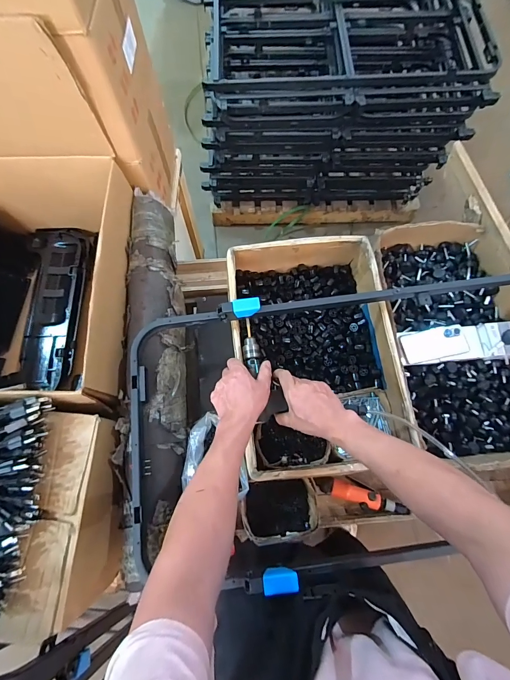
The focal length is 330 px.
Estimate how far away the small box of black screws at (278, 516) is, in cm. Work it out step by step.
Edges: (240, 512), (318, 512)
Physical span ≈ 17.7 cm
Span in pixels = 318 - 240 = 78 px
Distance = focal length * physical span / span in pixels = 330 * 17.7 / 78 = 74.9 cm
